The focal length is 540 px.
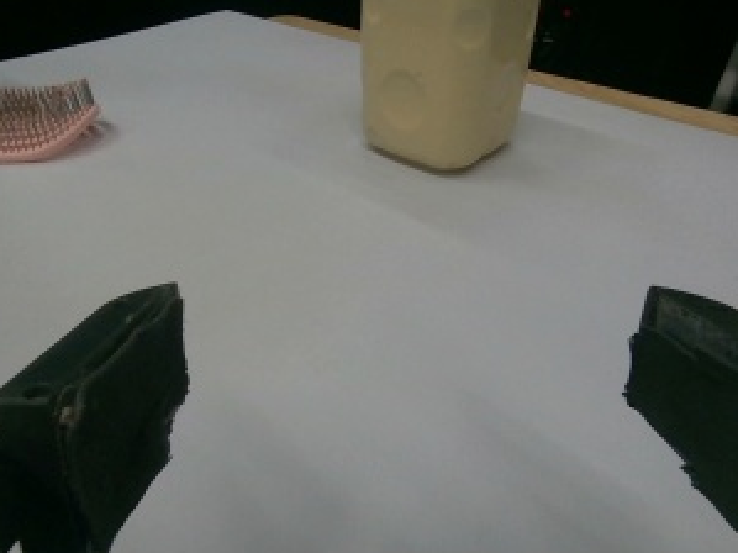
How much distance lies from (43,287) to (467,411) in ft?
0.65

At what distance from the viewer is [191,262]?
0.845 feet

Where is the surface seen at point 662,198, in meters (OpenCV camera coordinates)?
(0.166, -0.044, 0.308)

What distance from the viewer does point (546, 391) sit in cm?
19.8

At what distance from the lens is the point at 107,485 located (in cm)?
6.7

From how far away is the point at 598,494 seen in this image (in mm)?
166

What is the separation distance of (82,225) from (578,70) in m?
1.98

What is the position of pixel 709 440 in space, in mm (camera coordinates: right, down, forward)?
(47, 23, 75)

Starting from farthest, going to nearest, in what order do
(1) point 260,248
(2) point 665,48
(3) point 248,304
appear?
(2) point 665,48 → (1) point 260,248 → (3) point 248,304

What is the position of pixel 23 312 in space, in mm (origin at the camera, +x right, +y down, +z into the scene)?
(-152, 16, 229)

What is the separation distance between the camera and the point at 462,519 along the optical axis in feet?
0.52

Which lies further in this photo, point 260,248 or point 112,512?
point 260,248

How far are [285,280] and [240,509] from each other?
0.11 metres

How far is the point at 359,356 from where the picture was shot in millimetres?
210

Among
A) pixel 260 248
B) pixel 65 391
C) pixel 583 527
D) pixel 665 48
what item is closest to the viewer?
pixel 65 391

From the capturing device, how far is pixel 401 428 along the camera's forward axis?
18.4 cm

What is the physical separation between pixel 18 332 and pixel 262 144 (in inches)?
7.74

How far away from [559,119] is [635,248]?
0.535ft

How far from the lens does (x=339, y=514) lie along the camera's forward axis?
160 millimetres

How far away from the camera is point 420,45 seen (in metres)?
0.29

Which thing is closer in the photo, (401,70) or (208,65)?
(401,70)

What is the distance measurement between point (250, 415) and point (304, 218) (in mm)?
130

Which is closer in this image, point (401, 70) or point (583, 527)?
point (583, 527)
